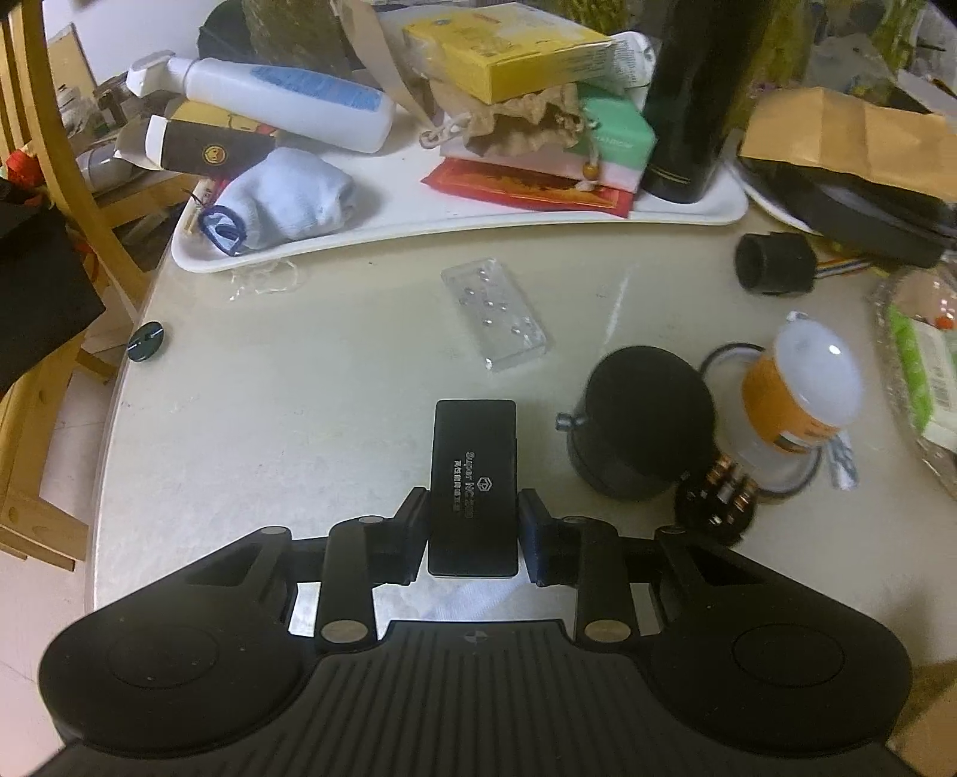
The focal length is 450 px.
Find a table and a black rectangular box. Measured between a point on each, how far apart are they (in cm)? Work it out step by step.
Table: pixel (298, 382), depth ≈ 21.6 cm
Black rectangular box: pixel (473, 486), depth ≈ 15.6 cm
Difference across the image ≈ 9.8 cm
Depth difference = 21.6 − 15.6 = 6.0 cm
Straight-line distance = √(difference across the image² + depth difference²) = √(9.8² + 6.0²) = 11.5 cm
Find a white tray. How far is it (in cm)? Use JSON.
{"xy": [454, 217], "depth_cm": 26.2}
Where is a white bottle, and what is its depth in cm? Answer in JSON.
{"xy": [280, 101], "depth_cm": 24.0}
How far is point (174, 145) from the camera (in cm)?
23.4
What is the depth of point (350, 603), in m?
0.068
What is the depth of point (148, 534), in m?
0.176
